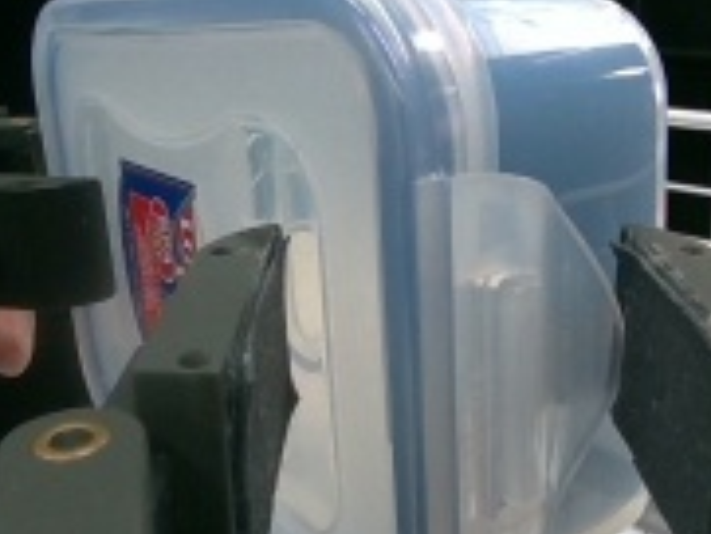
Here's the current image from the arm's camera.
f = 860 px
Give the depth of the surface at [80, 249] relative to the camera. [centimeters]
About 15.3 cm
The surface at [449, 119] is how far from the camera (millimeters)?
About 88 mm
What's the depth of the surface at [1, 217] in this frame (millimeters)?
About 152 mm
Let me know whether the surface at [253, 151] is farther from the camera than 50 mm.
Yep
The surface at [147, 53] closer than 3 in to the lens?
Nope
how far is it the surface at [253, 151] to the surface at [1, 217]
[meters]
About 0.056 m
